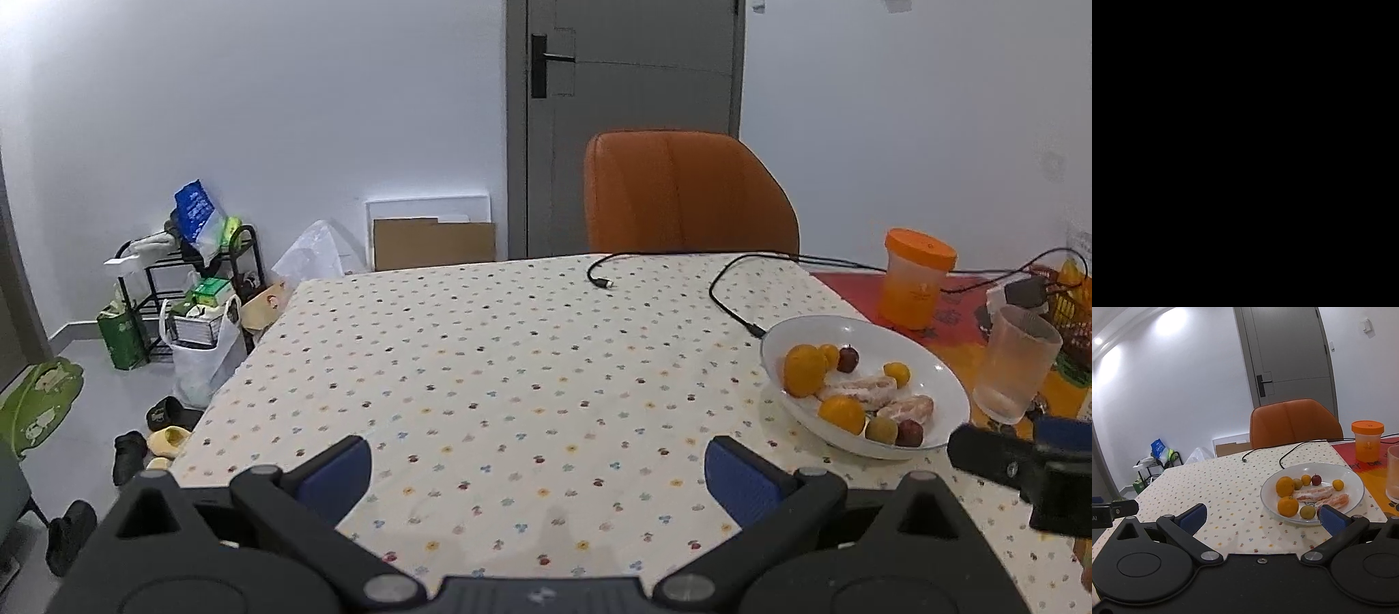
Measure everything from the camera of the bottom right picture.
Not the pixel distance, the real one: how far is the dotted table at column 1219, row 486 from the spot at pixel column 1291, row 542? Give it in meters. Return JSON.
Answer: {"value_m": 0.28}
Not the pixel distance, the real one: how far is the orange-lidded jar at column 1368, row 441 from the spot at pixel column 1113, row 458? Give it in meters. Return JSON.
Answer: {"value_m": 3.06}
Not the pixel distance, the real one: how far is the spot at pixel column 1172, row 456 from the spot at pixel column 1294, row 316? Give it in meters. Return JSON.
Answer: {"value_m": 2.03}
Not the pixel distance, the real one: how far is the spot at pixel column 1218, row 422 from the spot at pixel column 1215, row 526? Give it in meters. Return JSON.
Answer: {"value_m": 1.63}
